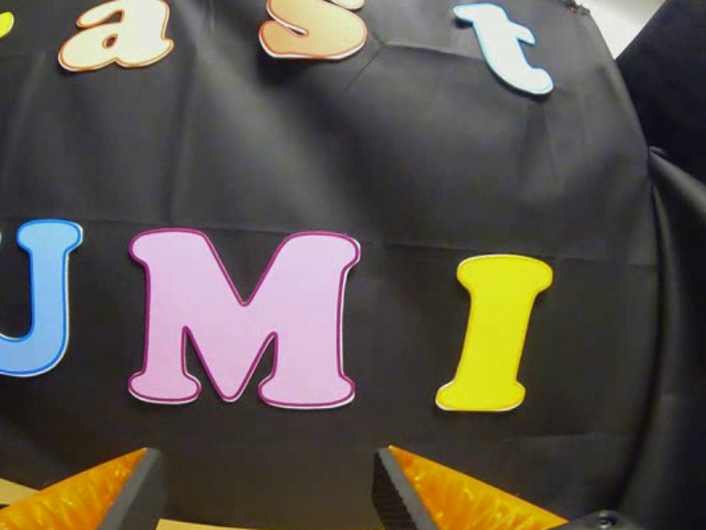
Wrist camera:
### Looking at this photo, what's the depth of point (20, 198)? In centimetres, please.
54.2 cm

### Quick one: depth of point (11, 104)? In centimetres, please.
54.7 cm

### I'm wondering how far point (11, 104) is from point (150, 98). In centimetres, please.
29.2 cm

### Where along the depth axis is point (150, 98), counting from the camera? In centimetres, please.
61.7 cm

